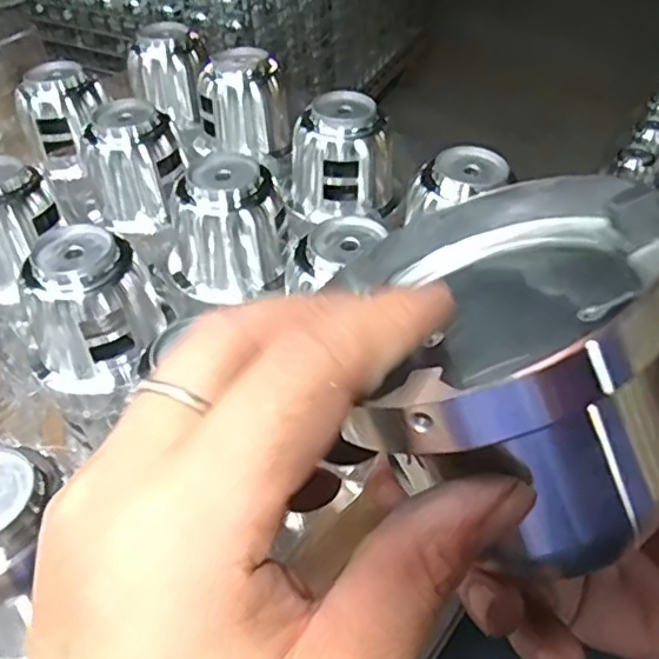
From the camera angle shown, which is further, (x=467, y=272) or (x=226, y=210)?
(x=226, y=210)

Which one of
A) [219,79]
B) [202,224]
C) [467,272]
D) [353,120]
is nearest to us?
[467,272]

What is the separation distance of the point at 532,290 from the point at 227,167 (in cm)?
28.0

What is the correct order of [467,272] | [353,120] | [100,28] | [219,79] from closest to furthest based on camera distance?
[467,272]
[353,120]
[219,79]
[100,28]

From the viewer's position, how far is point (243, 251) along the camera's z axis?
443 mm

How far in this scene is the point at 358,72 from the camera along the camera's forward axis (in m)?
2.781

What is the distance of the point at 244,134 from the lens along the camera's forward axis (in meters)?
0.563

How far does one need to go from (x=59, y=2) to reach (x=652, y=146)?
5.319 feet

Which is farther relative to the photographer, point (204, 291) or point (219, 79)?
point (219, 79)

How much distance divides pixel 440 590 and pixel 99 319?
0.990 feet

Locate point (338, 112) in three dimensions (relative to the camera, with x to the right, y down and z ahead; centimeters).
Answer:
(0.6, -15.3, 48.4)

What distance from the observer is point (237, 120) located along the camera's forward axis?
1.826 feet

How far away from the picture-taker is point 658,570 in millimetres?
204

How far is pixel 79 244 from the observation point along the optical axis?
38.4cm

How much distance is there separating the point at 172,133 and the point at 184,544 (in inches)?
17.19

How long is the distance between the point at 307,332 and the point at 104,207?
429 mm

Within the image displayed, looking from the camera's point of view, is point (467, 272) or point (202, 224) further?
point (202, 224)

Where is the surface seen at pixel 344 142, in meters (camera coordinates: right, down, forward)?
(0.010, -0.130, 0.480)

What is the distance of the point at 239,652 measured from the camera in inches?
4.32

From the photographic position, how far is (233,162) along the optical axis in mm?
436

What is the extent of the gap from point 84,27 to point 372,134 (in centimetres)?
169.3

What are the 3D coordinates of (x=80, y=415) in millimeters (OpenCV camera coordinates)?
(-146, 51, 405)

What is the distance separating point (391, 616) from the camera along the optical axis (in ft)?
0.408
